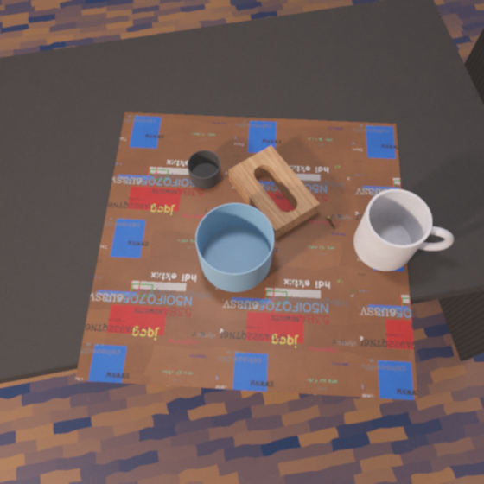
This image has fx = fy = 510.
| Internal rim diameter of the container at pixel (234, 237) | 94 millimeters |
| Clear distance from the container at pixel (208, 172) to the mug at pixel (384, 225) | 204 millimeters |
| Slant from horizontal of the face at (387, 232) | 0° |
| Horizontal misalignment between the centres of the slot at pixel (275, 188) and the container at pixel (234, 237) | 107 millimeters |
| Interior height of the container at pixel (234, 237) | 65 millimeters |
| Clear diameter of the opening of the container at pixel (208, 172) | 44 millimeters |
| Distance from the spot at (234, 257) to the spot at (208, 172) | 138 millimeters |
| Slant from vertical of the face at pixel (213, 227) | 1° |
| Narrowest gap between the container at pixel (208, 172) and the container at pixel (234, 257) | 65 millimeters |
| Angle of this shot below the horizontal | 66° |
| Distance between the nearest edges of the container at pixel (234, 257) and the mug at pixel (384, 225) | 114 millimeters |
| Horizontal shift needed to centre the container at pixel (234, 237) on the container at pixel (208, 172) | 136 millimeters |
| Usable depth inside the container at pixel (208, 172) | 30 millimeters |
